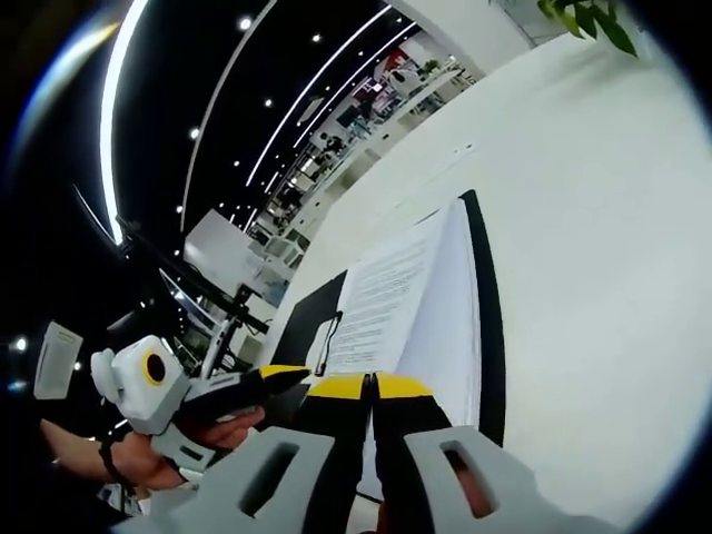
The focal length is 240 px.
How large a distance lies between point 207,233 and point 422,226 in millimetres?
5042

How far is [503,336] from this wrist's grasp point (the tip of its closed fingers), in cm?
9.0

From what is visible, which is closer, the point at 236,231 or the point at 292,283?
the point at 292,283

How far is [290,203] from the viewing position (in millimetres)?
5114

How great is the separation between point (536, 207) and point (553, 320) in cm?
11.0

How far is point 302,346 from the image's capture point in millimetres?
393

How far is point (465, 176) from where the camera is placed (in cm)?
29.4

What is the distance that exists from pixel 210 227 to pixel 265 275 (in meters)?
1.682

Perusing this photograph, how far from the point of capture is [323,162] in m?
5.430

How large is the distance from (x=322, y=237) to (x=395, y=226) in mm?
516

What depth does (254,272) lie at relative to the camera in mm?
4213

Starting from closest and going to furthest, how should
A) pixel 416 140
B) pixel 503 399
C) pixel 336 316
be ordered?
pixel 503 399
pixel 336 316
pixel 416 140

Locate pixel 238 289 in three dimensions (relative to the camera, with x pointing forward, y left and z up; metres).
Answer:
(4.211, 2.514, -0.351)

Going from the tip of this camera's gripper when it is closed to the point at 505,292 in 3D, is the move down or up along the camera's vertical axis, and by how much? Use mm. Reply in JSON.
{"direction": "up", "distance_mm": 47}

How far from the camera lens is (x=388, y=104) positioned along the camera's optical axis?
4009 mm

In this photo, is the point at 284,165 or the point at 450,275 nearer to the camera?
the point at 450,275

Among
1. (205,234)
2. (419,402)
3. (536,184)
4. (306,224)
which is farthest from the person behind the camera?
(205,234)

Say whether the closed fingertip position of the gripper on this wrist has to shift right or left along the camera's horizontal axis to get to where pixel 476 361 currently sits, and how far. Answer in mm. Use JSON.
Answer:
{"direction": "right", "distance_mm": 68}

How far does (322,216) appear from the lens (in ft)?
9.049

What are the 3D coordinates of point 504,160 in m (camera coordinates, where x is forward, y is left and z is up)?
(0.236, -0.177, 0.141)

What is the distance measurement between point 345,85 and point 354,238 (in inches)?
267.09

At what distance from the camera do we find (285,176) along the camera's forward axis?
17.832 feet

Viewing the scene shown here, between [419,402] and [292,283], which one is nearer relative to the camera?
[419,402]

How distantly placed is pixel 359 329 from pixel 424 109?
4746 millimetres

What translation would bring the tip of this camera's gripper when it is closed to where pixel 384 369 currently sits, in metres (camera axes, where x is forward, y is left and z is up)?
(0.065, -0.013, -0.023)

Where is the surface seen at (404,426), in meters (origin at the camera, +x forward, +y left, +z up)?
(0.066, -0.013, -0.052)

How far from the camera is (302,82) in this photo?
3616 mm
